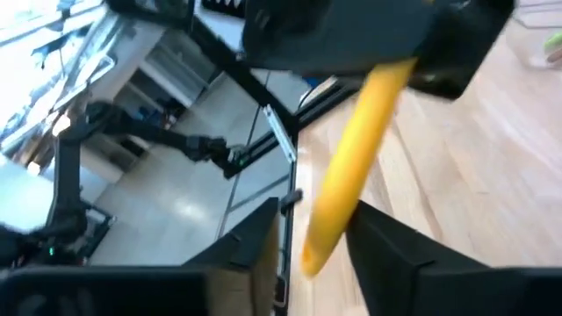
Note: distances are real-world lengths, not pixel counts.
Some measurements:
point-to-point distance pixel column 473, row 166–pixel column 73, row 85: 592 centimetres
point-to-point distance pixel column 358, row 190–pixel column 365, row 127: 2 centimetres
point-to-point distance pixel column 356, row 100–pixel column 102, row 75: 559 centimetres
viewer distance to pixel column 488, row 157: 33 centimetres
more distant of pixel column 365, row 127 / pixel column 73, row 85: pixel column 73, row 85
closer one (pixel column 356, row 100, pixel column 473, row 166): pixel column 473, row 166
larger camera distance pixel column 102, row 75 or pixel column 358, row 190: pixel column 102, row 75
